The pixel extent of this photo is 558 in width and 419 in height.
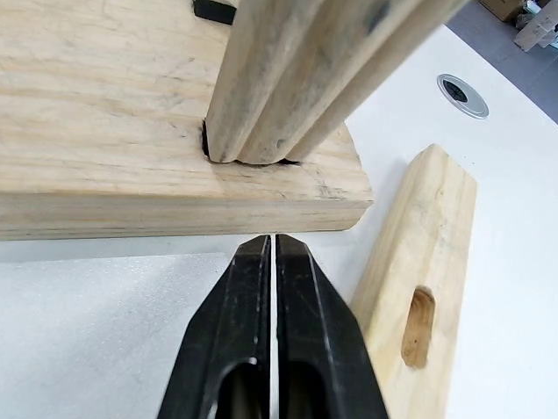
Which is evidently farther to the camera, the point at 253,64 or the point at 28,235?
the point at 28,235

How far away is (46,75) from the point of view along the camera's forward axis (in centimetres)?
9.8

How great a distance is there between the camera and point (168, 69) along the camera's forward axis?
0.396 feet

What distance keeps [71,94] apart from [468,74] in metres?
0.377

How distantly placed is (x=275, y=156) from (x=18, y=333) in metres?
0.103

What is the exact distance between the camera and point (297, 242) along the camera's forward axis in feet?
0.304

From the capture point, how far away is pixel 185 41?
13.5 cm

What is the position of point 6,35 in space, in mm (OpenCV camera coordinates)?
(-106, -68, 103)

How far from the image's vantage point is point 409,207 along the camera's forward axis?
13.9cm

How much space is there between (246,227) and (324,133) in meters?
0.051

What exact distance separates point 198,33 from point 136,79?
0.052m

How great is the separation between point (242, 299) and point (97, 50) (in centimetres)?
12.0

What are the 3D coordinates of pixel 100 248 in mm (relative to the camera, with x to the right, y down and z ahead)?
(-68, 15, 101)

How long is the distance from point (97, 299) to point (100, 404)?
33mm

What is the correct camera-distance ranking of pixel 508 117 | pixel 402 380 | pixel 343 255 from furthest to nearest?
pixel 508 117 > pixel 343 255 > pixel 402 380

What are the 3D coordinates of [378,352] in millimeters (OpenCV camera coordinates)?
(36, 51, 93)

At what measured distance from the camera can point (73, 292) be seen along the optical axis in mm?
91

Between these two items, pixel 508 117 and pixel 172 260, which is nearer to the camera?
pixel 172 260

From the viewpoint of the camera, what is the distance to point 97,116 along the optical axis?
0.096 m

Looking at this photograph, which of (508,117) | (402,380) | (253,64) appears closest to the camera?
(253,64)

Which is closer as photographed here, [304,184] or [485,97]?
[304,184]

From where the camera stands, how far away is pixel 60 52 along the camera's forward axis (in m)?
0.106

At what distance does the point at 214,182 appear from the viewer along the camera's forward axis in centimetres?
10.0
